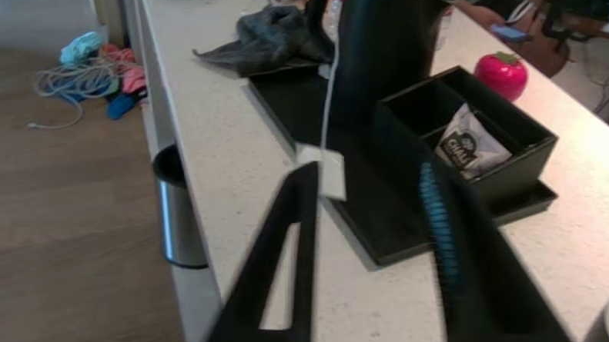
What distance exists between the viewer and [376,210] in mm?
522

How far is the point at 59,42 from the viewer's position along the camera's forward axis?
2580mm

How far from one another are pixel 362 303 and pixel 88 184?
1.57m

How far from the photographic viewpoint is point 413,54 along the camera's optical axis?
0.58 m

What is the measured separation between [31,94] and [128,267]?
3.729 ft

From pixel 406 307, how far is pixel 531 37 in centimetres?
110.1

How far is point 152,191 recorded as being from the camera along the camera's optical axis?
1.76 metres

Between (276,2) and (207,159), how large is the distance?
0.45 metres

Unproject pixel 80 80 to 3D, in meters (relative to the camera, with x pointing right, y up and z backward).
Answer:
(-0.975, 0.392, -2.244)

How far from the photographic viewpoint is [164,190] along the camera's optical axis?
4.430ft

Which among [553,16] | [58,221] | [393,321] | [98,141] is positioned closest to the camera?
[393,321]

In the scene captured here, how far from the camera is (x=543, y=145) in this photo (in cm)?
49.2

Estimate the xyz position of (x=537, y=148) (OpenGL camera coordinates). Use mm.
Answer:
(234, 22, -490)

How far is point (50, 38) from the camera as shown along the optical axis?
2.62m

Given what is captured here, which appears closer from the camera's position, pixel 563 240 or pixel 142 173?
pixel 563 240

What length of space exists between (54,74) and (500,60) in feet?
7.00

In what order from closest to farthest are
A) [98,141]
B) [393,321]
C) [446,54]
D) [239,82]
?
[393,321] → [239,82] → [446,54] → [98,141]

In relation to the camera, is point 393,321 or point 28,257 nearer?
point 393,321

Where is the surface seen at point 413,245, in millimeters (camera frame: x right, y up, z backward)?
(105, -73, -475)

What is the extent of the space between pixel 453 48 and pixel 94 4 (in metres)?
2.33

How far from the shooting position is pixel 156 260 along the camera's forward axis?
1.52 m

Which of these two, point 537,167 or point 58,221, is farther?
point 58,221

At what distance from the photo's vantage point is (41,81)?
228.7 cm
